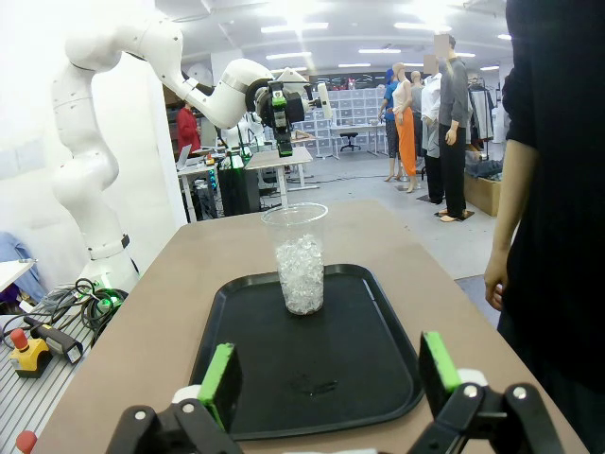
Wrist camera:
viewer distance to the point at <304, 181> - 5.393 m.
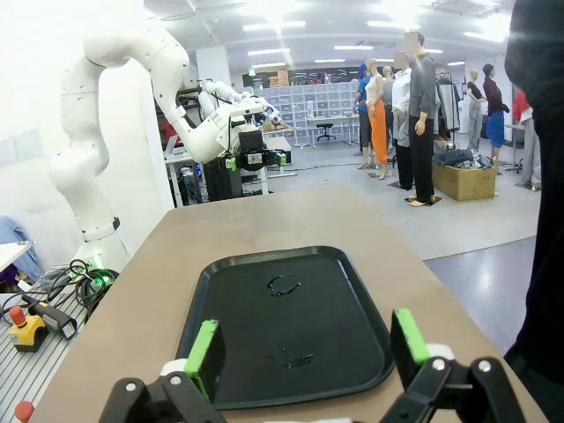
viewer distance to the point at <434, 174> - 3.595 m.
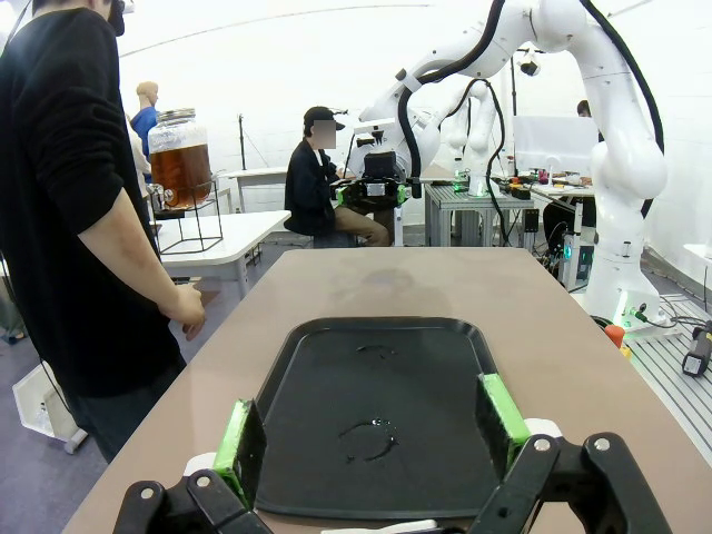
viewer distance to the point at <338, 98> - 3.728 m.
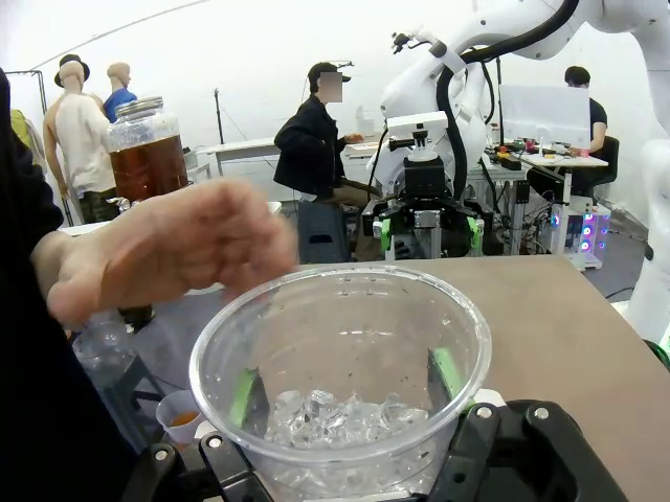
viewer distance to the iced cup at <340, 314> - 0.171 m.
